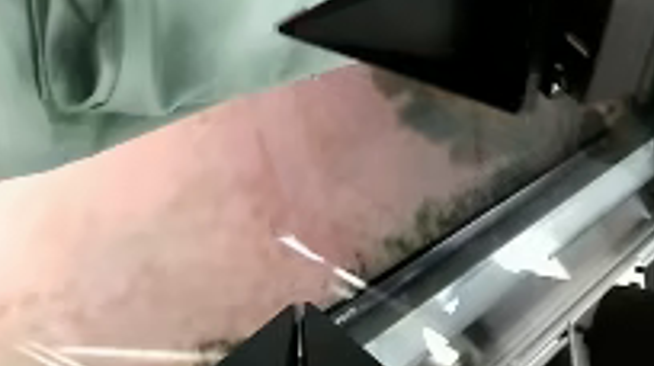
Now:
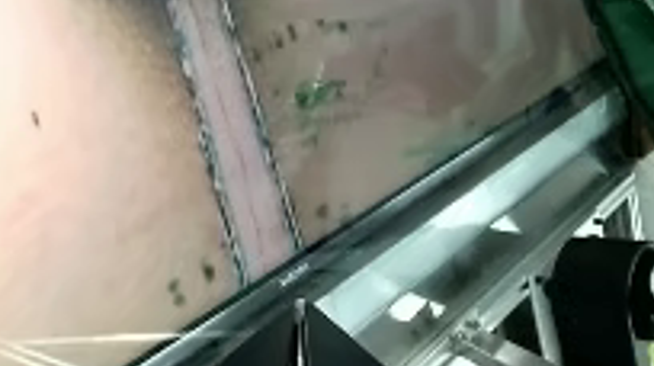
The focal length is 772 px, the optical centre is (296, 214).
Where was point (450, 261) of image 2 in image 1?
[494, 306]
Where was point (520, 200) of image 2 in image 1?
[566, 244]
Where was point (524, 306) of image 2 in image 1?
[562, 356]
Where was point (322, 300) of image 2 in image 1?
[369, 343]
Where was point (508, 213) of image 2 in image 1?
[553, 257]
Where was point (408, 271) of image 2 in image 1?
[453, 315]
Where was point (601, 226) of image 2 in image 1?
[642, 274]
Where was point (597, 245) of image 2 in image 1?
[639, 295]
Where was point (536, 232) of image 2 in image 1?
[579, 278]
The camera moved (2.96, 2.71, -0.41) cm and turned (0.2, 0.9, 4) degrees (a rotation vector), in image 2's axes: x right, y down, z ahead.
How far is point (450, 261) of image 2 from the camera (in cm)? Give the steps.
In image 1: (494, 306)
Lens distortion: small
With the camera's turn undone = (494, 306) rotated by (-0.2, -0.9, -4) degrees = (487, 295)
Shift in x = 487 - 450 = 37 px
Pixels from centre = 487 - 296 = 191 px
Depth = (focal length * move right - pixels from centre * move ahead) / shift = (772 * 2.96 - 191 * (-0.41)) / 37 = (2285.12 - (-78.31)) / 37 = 2363.43 / 37 = 63.9 cm
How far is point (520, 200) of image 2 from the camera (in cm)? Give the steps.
In image 1: (566, 244)
Lens distortion: small
With the camera's turn undone = (566, 244) rotated by (-0.2, -0.9, -4) degrees = (554, 228)
Shift in x = 554 - 520 = 34 px
Pixels from centre = 554 - 296 = 258 px
Depth = (focal length * move right - pixels from centre * move ahead) / shift = (772 * 2.96 - 258 * (-0.41)) / 34 = (2285.12 - (-105.78)) / 34 = 2390.9 / 34 = 70.3 cm
